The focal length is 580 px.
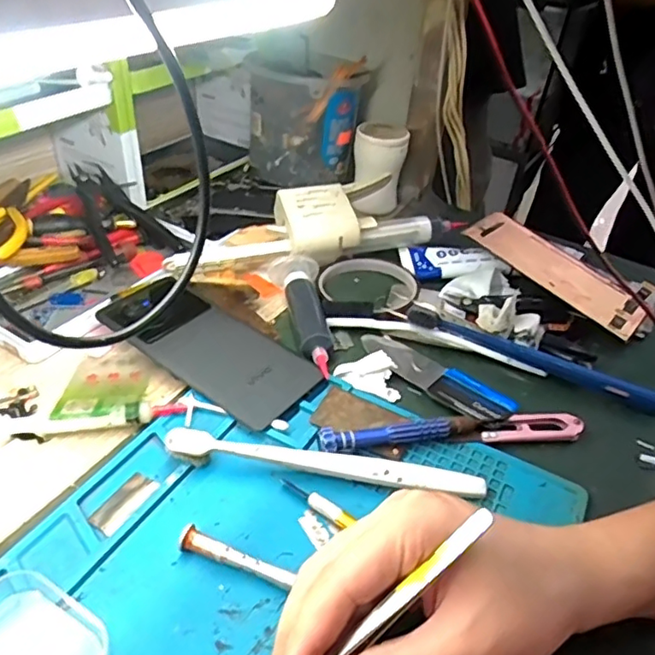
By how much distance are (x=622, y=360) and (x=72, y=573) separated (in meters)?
0.400

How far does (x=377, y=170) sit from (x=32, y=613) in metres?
0.476

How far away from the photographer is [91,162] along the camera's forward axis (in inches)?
21.28

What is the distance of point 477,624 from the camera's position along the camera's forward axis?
8.48 inches

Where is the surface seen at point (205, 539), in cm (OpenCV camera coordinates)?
(-6.1, 10.7, 29.3)

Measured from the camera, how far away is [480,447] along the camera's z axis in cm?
36.6

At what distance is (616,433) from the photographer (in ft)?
1.280

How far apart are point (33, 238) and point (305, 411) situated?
27.3 cm

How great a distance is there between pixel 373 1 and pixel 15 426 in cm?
53.3

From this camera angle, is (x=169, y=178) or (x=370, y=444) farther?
(x=169, y=178)

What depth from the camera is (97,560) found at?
0.952ft

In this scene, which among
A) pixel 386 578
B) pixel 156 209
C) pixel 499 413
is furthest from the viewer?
pixel 156 209

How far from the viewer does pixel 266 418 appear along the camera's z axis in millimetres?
364

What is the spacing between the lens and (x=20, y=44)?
0.387m

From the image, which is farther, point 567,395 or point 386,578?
point 567,395

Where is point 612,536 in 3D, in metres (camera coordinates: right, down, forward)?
(0.127, 0.093, 0.259)

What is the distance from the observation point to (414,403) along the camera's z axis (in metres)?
0.398

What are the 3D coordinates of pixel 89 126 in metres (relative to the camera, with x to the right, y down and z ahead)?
(-0.216, -0.182, 0.527)

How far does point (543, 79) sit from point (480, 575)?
112.2 centimetres

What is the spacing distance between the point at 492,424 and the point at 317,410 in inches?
4.50

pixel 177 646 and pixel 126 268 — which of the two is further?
pixel 126 268

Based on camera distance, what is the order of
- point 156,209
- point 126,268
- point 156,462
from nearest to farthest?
point 156,462 → point 126,268 → point 156,209

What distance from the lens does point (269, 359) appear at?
0.408 m
